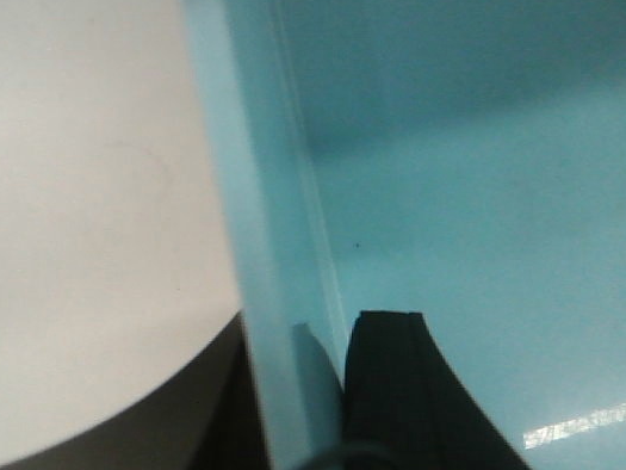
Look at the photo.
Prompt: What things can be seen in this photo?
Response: A blue box-like container with a raised rim, a pale surface beside it, and dark gripper fingers.

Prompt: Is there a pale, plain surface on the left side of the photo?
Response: Yes, there is.

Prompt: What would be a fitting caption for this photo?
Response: A dark gripper straddles the edge of a blue container next to a pale surface.

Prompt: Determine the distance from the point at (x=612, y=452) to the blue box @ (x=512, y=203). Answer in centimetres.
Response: About 8.3 cm, straight-line.

